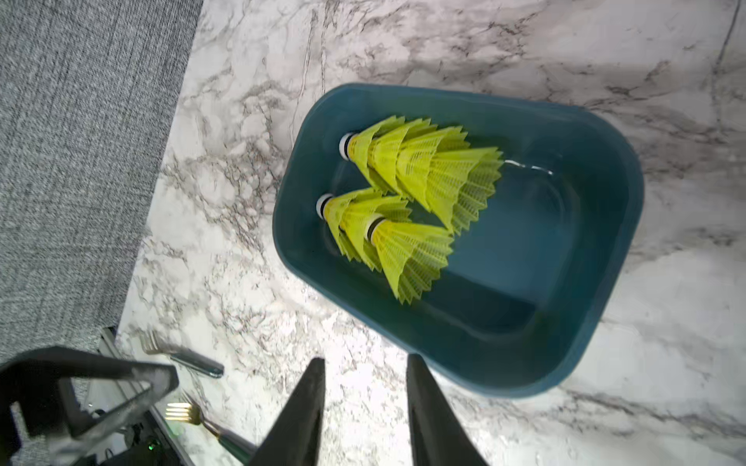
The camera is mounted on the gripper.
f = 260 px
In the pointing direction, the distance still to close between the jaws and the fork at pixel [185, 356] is 211 millimetres.
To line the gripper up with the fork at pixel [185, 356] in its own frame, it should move 277 millimetres left and 259 millimetres down.
